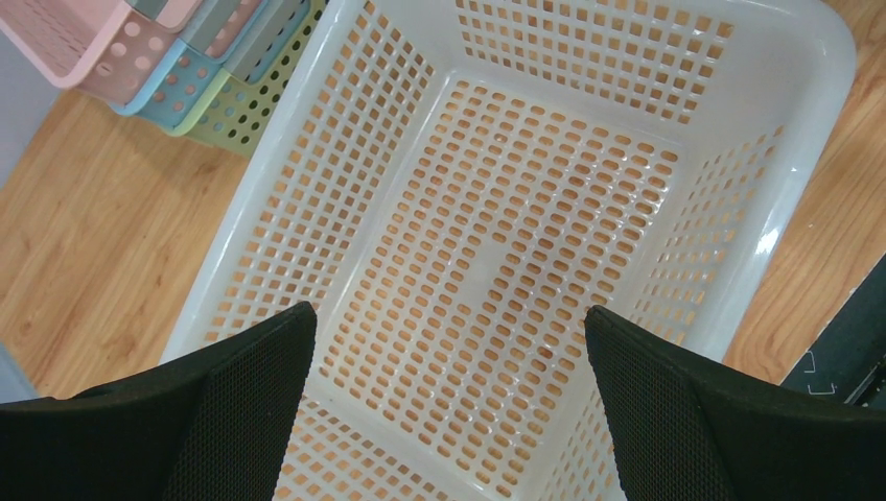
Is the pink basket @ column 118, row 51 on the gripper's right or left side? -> left
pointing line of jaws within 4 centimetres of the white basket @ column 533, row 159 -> no
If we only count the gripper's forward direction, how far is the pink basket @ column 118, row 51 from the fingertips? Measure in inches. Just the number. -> 6.9
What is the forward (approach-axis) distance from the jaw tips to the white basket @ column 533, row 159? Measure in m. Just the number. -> 0.182
